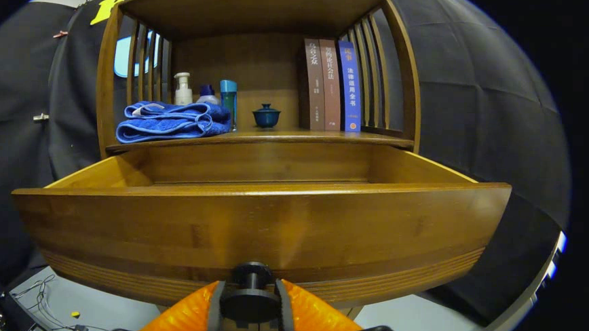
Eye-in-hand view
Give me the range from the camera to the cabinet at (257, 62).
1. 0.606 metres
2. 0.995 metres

1

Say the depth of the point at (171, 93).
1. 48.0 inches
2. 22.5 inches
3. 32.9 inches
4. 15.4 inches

2

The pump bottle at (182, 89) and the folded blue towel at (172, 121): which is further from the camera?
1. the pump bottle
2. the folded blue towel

1

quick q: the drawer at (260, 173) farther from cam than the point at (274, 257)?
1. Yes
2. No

1

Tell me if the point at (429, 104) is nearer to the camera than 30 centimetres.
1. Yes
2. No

2

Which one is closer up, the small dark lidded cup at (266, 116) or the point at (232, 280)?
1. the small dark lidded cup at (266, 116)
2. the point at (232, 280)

2

